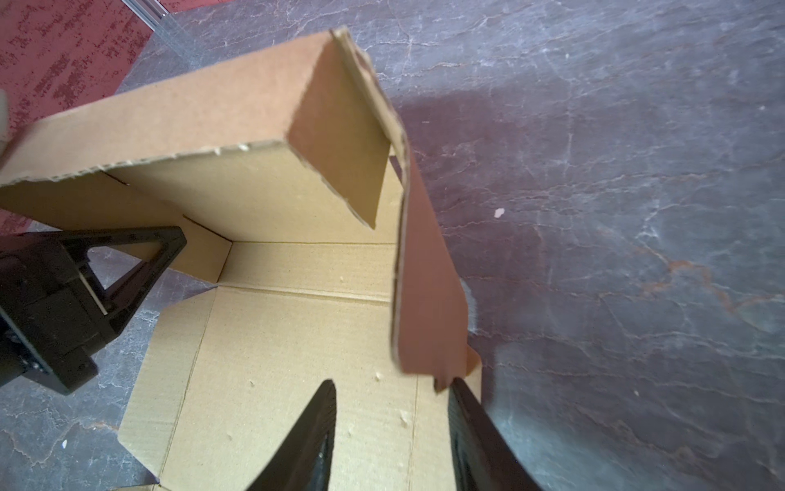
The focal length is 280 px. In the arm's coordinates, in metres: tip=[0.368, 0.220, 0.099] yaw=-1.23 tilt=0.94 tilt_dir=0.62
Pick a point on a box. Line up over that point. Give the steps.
Box: pixel (276, 123)
Spot straight below the gripper: (434, 383)
Offset right in the image ≈ -0.010 m
Offset up in the image ≈ 0.066 m
Image right, in the arm's axes = (cos(yaw), sin(yaw)) = (cos(-1.23), sin(-1.23)) = (0.334, -0.942)
Image up, in the arm's axes = (-sin(yaw), cos(yaw)) = (0.942, 0.334)
Move = offset right × image right + offset up × image up = -0.010 × (0.334, -0.942) + 0.066 × (0.942, 0.334) = (0.059, 0.031) m
Target = tip + move = (0.368, 0.220) + (0.059, 0.031) = (0.427, 0.251) m
Length of the move = √(0.059² + 0.031²) = 0.067 m
Lined up already (within 0.02 m)? 0.067 ≥ 0.02, so no
